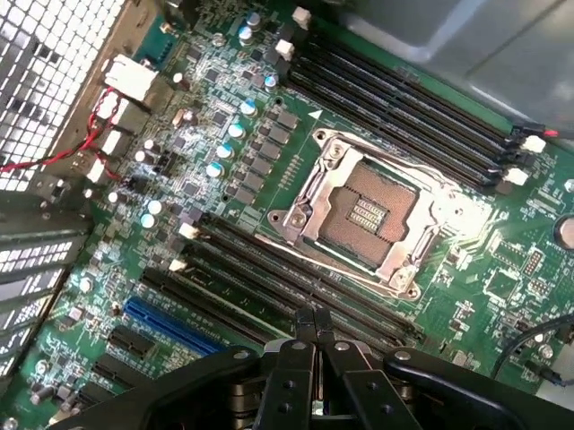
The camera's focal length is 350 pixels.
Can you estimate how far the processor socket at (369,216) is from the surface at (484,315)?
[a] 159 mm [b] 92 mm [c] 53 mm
b

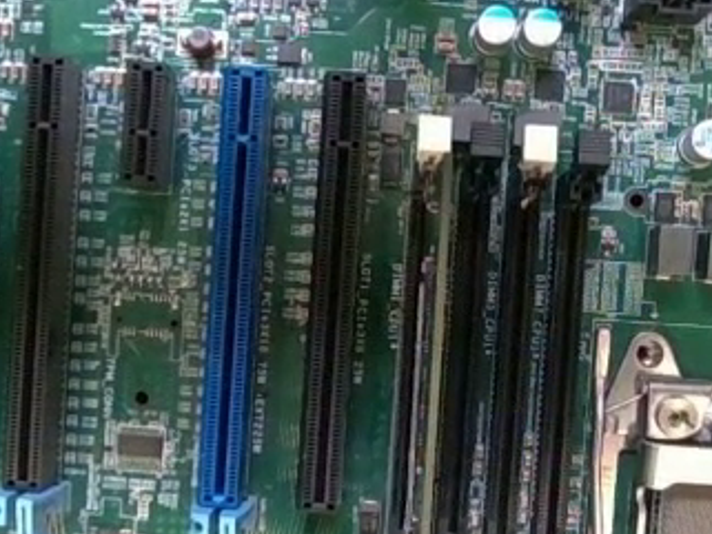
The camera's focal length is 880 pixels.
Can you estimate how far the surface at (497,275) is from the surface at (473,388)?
24 mm

